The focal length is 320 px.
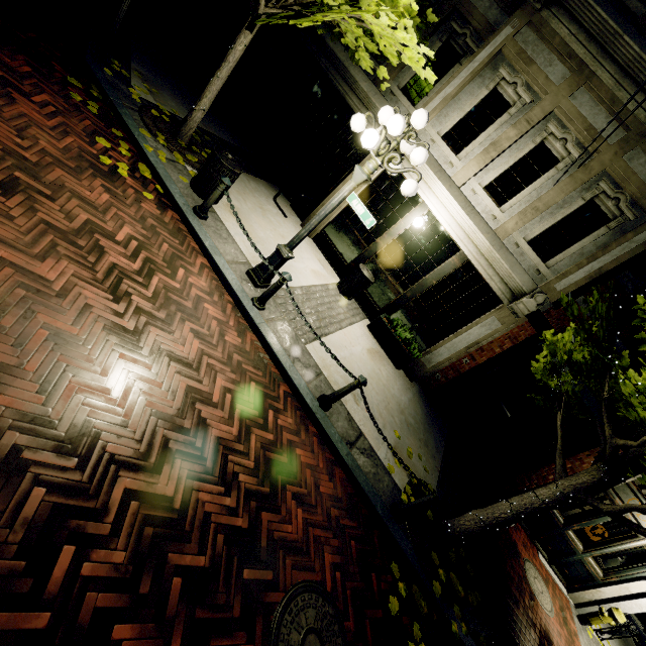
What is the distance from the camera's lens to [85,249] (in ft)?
12.5

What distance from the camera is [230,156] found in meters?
6.02

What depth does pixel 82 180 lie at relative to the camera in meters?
4.42

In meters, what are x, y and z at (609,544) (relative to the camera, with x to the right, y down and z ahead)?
(6.98, 5.41, 7.88)

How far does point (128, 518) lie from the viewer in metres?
2.65

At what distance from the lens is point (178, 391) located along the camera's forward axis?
12.0 feet

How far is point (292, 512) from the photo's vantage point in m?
3.83

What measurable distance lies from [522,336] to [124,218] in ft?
28.0

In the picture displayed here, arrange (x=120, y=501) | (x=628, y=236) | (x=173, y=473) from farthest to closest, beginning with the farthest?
(x=628, y=236) > (x=173, y=473) > (x=120, y=501)

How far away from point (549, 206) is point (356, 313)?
4891 millimetres

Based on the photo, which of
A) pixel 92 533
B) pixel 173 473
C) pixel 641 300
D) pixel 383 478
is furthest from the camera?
pixel 383 478

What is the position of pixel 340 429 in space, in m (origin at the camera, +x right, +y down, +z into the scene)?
(0.29, 1.72, 5.23)

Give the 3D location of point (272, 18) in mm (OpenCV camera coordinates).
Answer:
(-673, -4015, 4262)

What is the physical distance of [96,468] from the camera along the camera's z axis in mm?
2688

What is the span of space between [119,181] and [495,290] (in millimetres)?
7748

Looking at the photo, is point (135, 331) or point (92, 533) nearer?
point (92, 533)

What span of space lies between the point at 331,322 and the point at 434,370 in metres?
3.44

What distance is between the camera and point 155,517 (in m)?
2.80

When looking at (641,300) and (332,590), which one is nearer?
(332,590)

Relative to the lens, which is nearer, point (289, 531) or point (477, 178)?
point (289, 531)

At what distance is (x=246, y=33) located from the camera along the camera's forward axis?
19.2 feet

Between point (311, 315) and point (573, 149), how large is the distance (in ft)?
21.0

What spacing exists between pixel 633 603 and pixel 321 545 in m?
9.05
